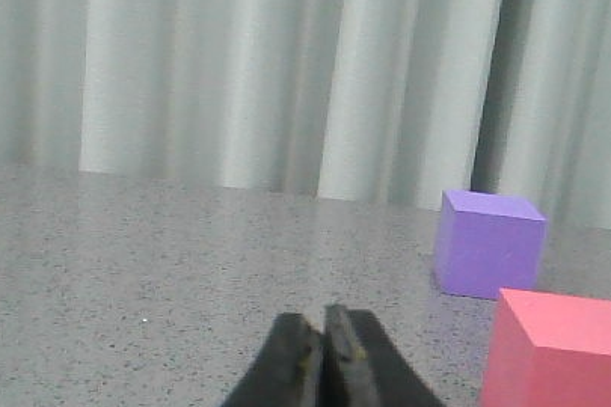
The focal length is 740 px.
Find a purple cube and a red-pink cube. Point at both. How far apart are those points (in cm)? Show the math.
Purple cube: pixel (488, 244), depth: about 49.3 cm
Red-pink cube: pixel (580, 389), depth: about 29.5 cm
Offset in the image plane: about 4.4 cm
Depth offset = 49.3 - 29.5 = 19.8 cm
Straight-line distance = sqrt(offset in the image plane^2 + depth offset^2) = sqrt(4.4^2 + 19.8^2) = 20.3 cm
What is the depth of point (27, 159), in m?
0.74
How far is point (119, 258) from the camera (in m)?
0.50
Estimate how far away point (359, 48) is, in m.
0.68
